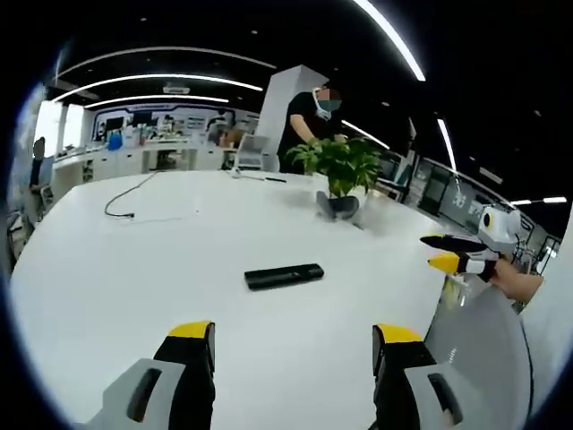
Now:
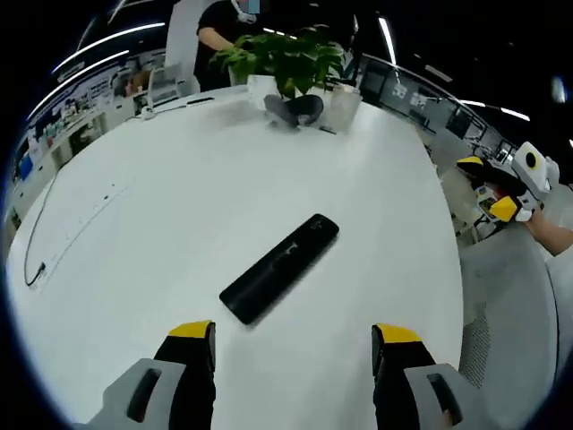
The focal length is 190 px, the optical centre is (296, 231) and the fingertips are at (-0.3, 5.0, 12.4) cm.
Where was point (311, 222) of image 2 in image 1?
[310, 266]
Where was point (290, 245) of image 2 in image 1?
[292, 270]
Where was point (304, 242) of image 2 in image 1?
[302, 274]
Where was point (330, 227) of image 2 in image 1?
[319, 272]
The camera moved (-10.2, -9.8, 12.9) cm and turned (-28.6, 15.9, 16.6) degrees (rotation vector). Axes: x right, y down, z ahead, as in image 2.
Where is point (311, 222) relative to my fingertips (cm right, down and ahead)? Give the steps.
Same point in image 1: (310, 266)
Lens distortion: small
With the camera's turn undone = (310, 266) rotated by (28.6, -15.9, -16.6) degrees = (251, 172)
Shift in x = 251 − 311 = -60 px
Pixels from centre = 251 − 296 = -45 px
Depth = (focal length × move right − pixels from centre × move ahead) / shift = (190 × (-10.2) − (-45) × 12.9) / (-60) = (-1938 − (-580.5)) / (-60) = -1357.5 / (-60) = 22.6 cm
Right of the camera = (x − centre x) × depth / focal length = (311 − 296) × 22.6 / 190 = 1.8 cm
Down from the camera = (y − centre y) × depth / focal length = (222 − 231) × 22.6 / 190 = -1.1 cm
From the fingertips = (right, down, depth) − fingertips = (1.8, -1.1, 22.6) − (-0.3, 5.0, 12.4) = (2.1, -6.1, 10.2) cm
If I closed now, would that point be between the fingertips? no
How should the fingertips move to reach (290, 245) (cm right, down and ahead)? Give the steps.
Same point in image 1: (292, 270)
Lens distortion: small
With the camera's turn undone = (292, 270) rotated by (28.6, -15.9, -16.6) degrees = (234, 181)
Shift in y = 181 − 245 = -64 px
Pixels from centre = 181 − 231 = -50 px
Depth = (focal length × move down − pixels from centre × move ahead) / shift = (190 × (-9.8) − (-50) × 12.9) / (-64) = (-1862 − (-645)) / (-64) = -1217 / (-64) = 19.0 cm
Right of the camera = (x − centre x) × depth / focal length = (290 − 296) × 19.0 / 190 = -0.6 cm
Down from the camera = (y − centre y) × depth / focal length = (245 − 231) × 19.0 / 190 = 1.4 cm
From the fingertips = (right, down, depth) − fingertips = (-0.6, 1.4, 19.0) − (-0.3, 5.0, 12.4) = (-0.3, -3.6, 6.6) cm
If I closed now, would that point be between the fingertips? no
